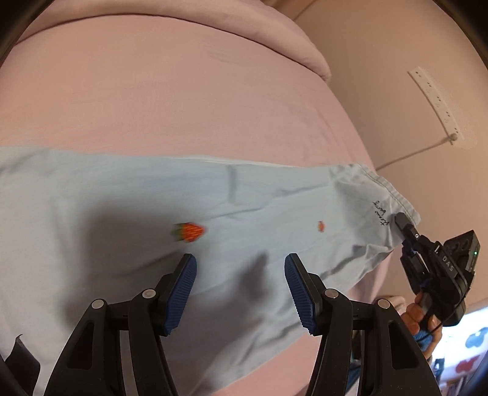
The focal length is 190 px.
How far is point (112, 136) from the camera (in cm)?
13.5
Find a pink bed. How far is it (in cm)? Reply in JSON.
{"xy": [183, 107], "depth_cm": 18.7}
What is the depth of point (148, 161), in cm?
13.7
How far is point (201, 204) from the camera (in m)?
0.152
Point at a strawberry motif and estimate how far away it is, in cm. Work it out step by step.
Position in the image: (189, 232)
Edges: (188, 222), (188, 242)
Size in pixels = 242 - 222 = 20 px
True size ≈ 1.6 cm
Distance = focal length × true size / size in pixels = 190 × 1.6 / 20 = 15.2 cm
